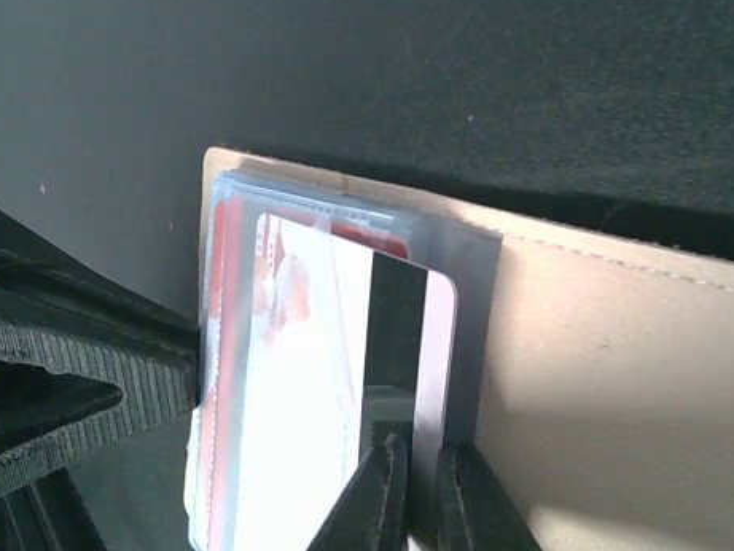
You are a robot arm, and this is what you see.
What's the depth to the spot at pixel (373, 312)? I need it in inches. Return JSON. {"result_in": 4.1}
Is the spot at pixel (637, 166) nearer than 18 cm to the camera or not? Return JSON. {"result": true}
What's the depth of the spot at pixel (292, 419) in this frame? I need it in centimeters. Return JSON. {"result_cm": 12.2}
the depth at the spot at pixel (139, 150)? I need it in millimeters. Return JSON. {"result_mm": 214}
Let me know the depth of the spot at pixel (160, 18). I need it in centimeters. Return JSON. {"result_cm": 20.0}
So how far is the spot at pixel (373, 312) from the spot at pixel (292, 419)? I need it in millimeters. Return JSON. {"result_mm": 32}
